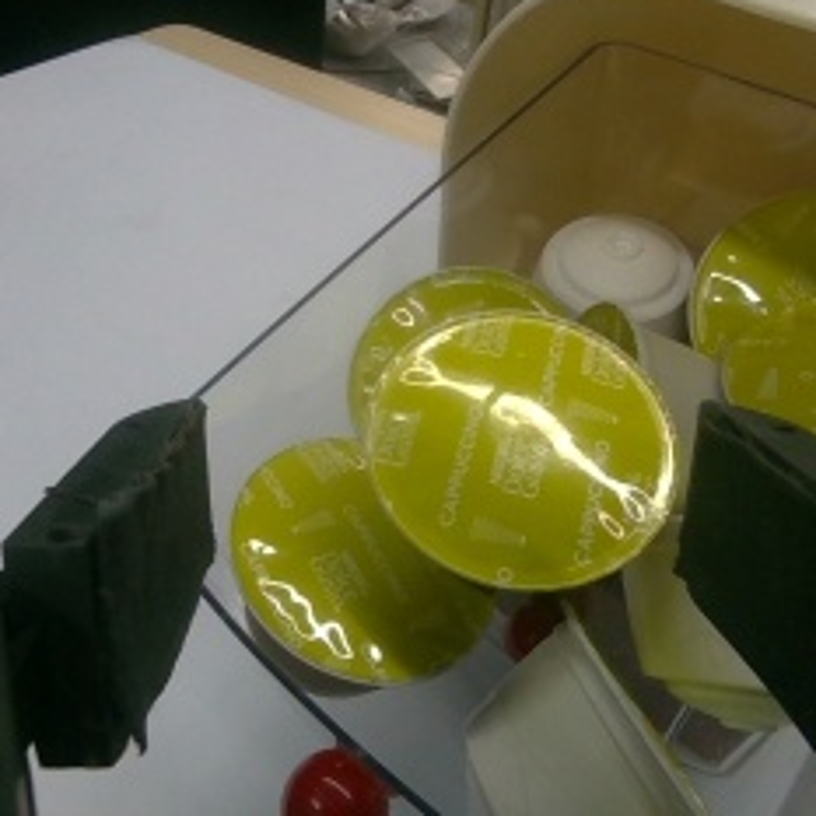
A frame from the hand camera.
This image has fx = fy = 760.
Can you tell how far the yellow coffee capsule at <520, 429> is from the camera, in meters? approximately 0.126 meters
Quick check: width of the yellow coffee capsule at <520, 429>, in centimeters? approximately 4.9 centimeters
